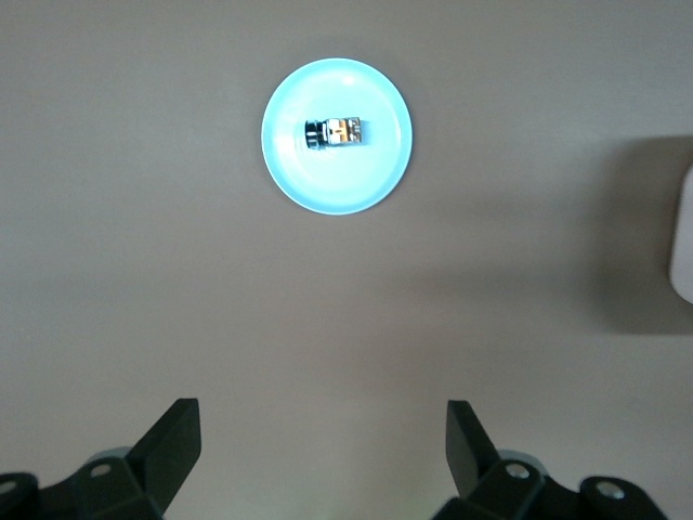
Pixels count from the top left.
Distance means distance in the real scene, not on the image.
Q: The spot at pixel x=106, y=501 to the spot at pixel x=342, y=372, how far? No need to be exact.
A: Approximately 526 mm.
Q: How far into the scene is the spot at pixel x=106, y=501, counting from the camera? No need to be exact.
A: Approximately 90 mm.
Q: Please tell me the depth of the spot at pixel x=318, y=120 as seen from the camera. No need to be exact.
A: Approximately 523 mm.
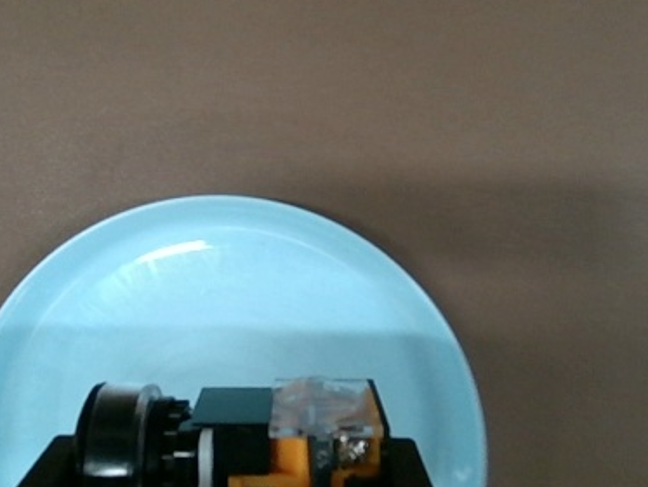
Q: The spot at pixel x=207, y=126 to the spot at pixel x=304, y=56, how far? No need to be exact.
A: Approximately 44 mm.
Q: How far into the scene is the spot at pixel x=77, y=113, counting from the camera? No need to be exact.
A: Approximately 245 mm.
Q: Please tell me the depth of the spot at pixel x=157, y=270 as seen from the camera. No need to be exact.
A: Approximately 241 mm.
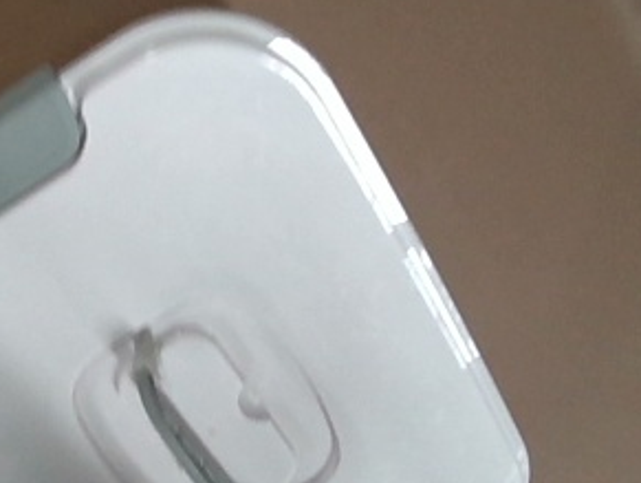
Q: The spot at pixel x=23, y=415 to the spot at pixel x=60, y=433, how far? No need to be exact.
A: Approximately 19 mm.
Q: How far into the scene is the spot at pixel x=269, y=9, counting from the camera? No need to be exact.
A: Approximately 469 mm.
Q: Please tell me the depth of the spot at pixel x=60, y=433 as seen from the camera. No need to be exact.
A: Approximately 360 mm.
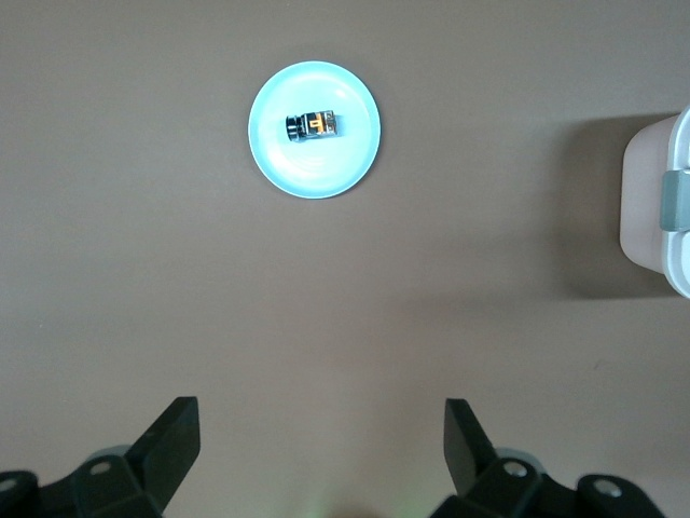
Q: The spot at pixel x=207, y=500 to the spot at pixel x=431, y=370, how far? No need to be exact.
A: Approximately 444 mm.
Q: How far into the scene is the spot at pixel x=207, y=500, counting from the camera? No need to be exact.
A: Approximately 709 mm.
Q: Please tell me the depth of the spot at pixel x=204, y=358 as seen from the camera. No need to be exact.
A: Approximately 667 mm.
